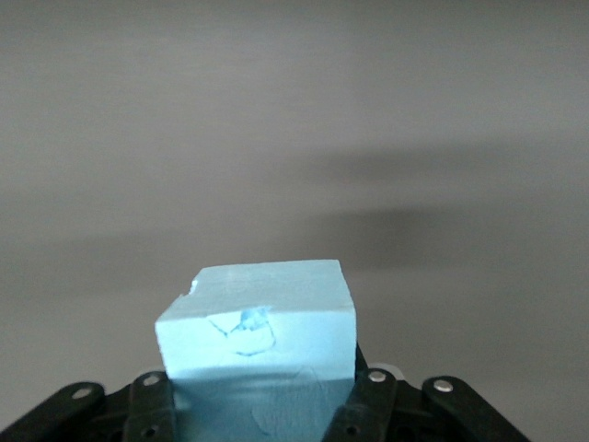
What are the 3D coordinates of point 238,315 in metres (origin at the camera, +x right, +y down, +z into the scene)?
(-0.018, 0.027, 0.108)

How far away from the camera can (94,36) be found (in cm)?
32.4

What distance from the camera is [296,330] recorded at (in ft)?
0.362

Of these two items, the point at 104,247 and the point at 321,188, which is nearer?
the point at 321,188

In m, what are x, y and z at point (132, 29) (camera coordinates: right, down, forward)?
(-0.150, -0.178, 0.322)

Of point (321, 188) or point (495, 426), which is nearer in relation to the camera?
point (495, 426)

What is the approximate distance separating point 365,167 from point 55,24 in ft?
1.037

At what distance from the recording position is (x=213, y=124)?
1.140ft

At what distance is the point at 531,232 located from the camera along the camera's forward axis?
37.5cm

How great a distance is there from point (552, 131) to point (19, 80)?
1.688ft

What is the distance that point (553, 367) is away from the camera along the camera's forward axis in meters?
0.428

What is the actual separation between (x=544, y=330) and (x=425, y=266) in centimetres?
16.8

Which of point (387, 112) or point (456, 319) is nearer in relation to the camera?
point (387, 112)

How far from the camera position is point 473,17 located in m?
0.312

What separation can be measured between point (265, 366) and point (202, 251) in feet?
0.967

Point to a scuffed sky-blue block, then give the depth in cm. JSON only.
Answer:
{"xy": [261, 341], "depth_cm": 11.1}

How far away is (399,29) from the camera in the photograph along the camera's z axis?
31.7 cm

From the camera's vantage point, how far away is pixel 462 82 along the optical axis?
1.081 ft
